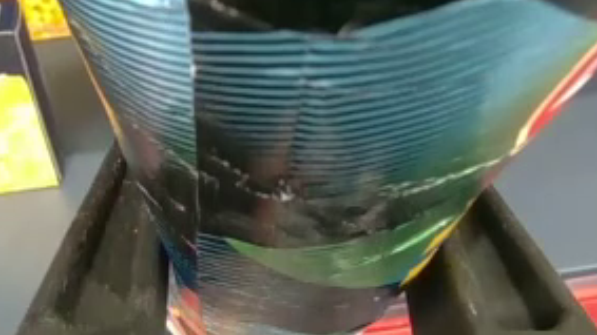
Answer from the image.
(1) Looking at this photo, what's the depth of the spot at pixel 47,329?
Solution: The depth is 78 millimeters.
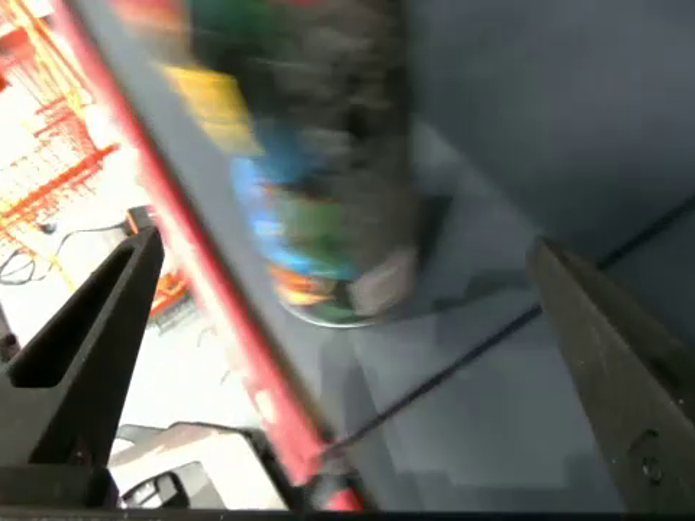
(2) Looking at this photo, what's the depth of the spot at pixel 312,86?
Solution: The depth is 115 millimeters.
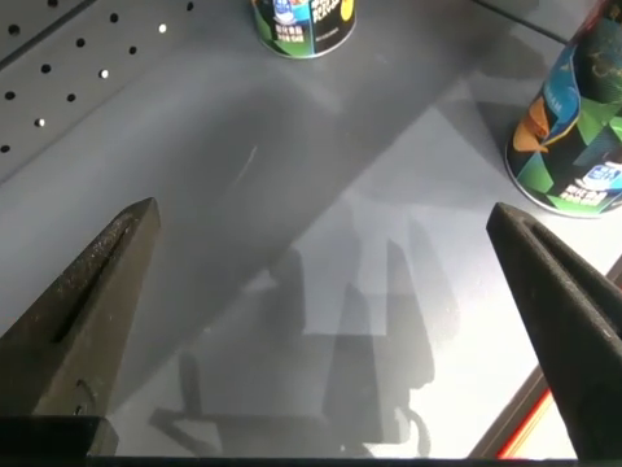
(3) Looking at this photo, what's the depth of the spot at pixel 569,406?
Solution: The depth is 90 millimeters.
